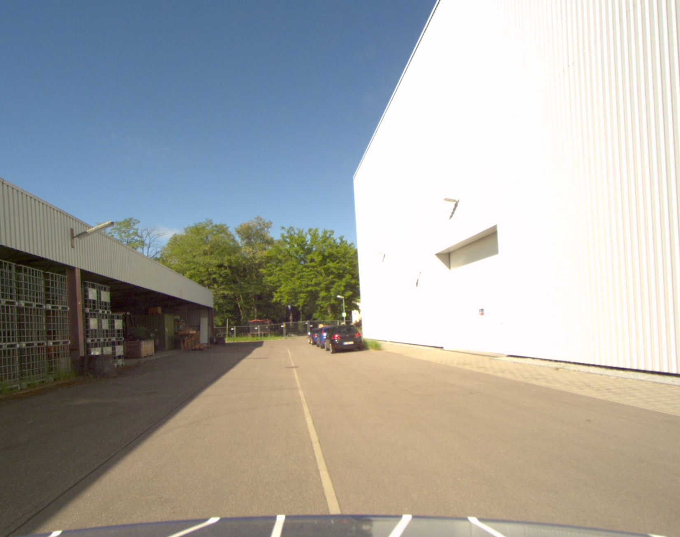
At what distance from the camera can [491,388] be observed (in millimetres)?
8478

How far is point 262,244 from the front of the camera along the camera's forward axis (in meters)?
57.5

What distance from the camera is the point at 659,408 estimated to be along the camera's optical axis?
20.5ft

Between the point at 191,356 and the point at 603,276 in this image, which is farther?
the point at 191,356

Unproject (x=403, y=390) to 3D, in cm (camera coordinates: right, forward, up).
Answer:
(146, 896, -292)

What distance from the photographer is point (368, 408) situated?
7.15 metres

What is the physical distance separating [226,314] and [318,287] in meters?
12.9

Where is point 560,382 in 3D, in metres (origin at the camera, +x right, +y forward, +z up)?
(4.72, 8.76, -2.53)

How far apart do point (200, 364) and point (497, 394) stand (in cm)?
1328

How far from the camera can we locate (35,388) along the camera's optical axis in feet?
29.3

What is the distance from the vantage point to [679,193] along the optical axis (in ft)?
25.9

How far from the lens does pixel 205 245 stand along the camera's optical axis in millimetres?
49041

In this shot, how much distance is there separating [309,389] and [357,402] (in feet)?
7.98

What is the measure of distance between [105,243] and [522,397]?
1526 centimetres

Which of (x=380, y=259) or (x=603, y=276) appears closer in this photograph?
(x=603, y=276)

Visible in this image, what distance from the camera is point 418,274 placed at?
20278 mm

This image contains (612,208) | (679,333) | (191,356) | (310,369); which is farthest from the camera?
(191,356)

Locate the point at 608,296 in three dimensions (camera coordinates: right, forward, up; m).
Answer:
(5.69, 9.16, -0.70)

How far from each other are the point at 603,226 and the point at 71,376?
1518cm

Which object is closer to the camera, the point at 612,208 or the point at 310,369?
the point at 612,208

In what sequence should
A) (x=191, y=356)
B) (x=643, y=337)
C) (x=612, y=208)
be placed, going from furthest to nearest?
(x=191, y=356) > (x=612, y=208) > (x=643, y=337)

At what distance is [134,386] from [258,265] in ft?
176

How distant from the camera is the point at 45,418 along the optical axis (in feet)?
20.4
